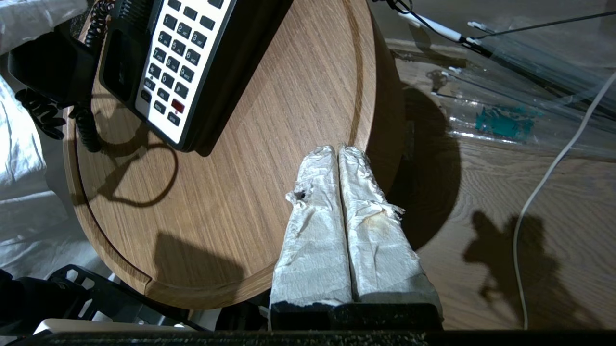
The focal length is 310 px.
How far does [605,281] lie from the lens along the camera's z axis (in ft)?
2.079

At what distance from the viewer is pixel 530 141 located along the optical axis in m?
0.658

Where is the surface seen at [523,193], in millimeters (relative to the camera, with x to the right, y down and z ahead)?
(497, 41, 700)

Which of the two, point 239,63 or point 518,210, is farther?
point 518,210

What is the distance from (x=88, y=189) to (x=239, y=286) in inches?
10.12

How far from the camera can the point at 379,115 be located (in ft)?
0.782

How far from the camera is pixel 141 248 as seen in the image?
0.339 m

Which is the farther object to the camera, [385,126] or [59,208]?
[59,208]

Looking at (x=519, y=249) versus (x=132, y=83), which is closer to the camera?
(x=132, y=83)

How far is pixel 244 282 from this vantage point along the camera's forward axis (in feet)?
0.904

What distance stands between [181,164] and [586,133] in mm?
721

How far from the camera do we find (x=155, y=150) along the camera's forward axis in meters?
0.339

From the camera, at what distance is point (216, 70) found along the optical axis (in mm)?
260

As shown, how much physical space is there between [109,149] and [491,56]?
641 millimetres

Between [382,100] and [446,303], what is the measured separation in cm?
72.1

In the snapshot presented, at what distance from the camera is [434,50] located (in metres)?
0.734

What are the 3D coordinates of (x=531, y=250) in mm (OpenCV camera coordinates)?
(512, 171, 693)
